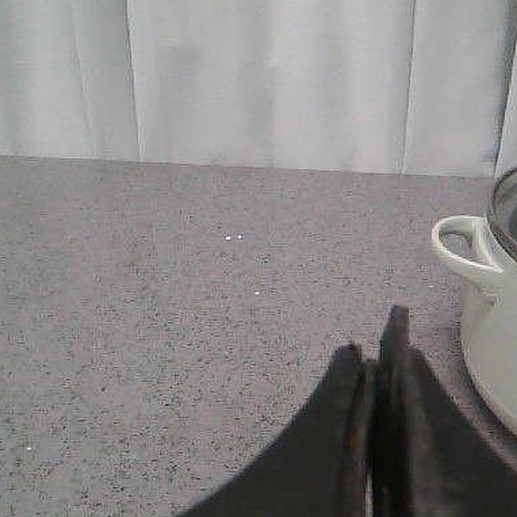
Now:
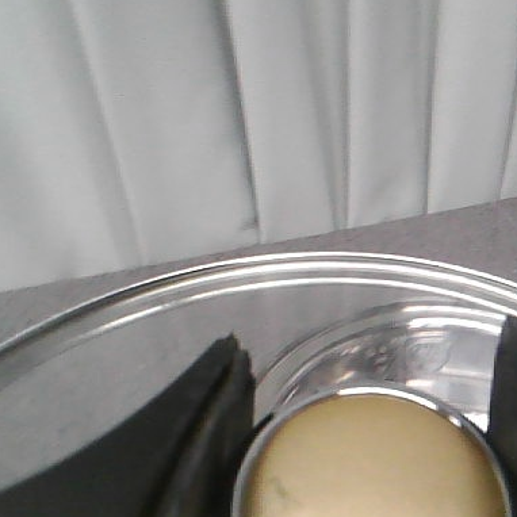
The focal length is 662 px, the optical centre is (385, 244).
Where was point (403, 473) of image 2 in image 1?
out of view
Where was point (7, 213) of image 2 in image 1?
[323, 107]
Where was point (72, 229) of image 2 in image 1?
[361, 131]
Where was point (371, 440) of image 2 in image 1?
out of view
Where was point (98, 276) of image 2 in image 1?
[367, 176]
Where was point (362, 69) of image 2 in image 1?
out of view
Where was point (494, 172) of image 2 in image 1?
out of view
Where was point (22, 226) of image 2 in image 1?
[329, 121]
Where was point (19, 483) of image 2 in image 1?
on the gripper
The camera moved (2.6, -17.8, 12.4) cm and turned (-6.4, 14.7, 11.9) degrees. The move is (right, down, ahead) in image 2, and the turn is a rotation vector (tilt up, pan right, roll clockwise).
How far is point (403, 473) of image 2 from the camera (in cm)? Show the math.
Match in image 1: out of view, so can't triangulate
Depth ~ 9.6 cm
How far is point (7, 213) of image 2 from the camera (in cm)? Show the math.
Match in image 1: (323, 107)
Lens distortion: small
With the camera's turn undone = (323, 107) rotated by (6.4, -14.7, -11.9) degrees = (101, 52)
Parallax in y = 52 - 213 = -161 px
Pixels from centre = 52 - 244 = -192 px
Depth = (focal length * move down - pixels from centre * move ahead) / parallax = (662 * (-17.8) - (-192) * 12.4) / (-161) = (-11783.6 - (-2380.8)) / (-161) = -9402.8 / (-161) = 58.4 cm
